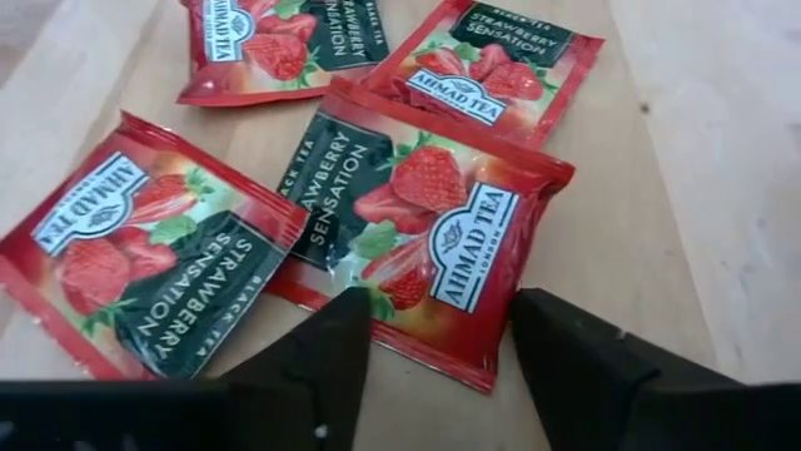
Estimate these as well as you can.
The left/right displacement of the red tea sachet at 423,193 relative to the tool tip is 0.2 inches to the left.
